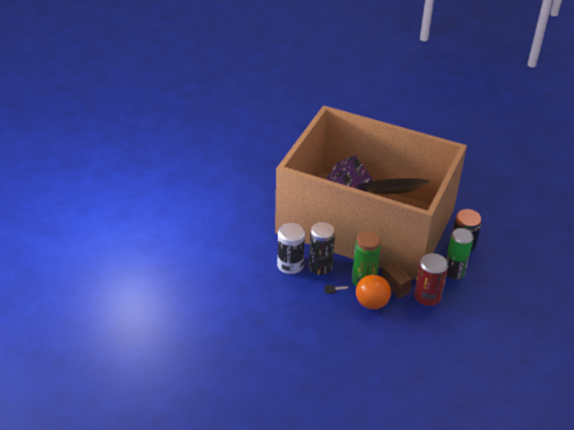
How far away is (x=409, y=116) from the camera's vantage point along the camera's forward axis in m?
2.699

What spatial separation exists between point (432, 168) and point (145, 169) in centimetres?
80.7

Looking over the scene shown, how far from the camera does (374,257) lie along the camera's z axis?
6.806 ft

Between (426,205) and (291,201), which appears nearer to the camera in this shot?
(291,201)

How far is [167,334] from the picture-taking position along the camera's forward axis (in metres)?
2.029

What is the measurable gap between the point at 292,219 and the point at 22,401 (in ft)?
2.588

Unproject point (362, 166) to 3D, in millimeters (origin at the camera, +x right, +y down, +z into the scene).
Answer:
(203, -131, 2327)

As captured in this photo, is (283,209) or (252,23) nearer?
(283,209)

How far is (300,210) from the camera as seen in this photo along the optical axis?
220.2 centimetres

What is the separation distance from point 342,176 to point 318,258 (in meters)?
0.246

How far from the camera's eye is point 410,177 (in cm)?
235.8

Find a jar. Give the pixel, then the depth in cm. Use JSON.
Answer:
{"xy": [366, 255], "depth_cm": 206.7}

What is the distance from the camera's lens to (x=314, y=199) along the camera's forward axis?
2155mm

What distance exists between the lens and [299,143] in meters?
2.221

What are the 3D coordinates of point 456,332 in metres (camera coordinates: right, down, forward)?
(0.402, 0.279, 2.053)

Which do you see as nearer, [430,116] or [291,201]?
[291,201]

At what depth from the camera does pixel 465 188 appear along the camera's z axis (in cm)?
244.6

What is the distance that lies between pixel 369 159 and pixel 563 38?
111.9 centimetres
